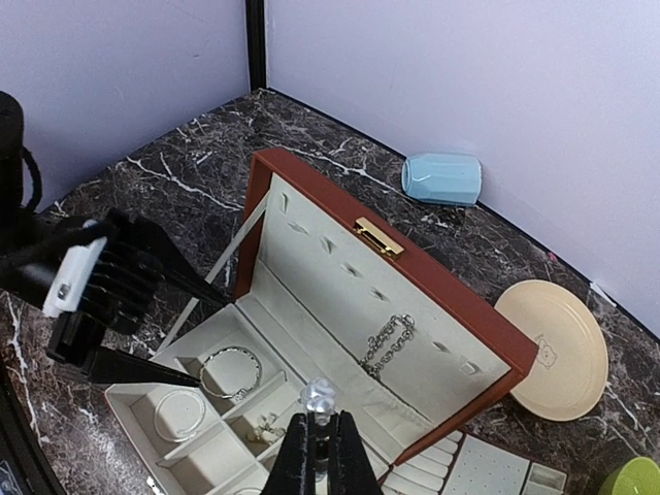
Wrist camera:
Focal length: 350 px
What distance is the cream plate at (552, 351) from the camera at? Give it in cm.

roughly 38.9 centimetres

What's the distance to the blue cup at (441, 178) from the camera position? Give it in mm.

roughly 491 millimetres

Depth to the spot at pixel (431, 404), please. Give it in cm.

roughly 23.8 centimetres

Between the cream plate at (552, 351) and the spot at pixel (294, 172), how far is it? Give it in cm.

roughly 40.5 centimetres

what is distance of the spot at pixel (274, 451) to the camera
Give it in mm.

roughly 316 millimetres

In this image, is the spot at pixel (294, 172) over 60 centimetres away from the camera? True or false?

false

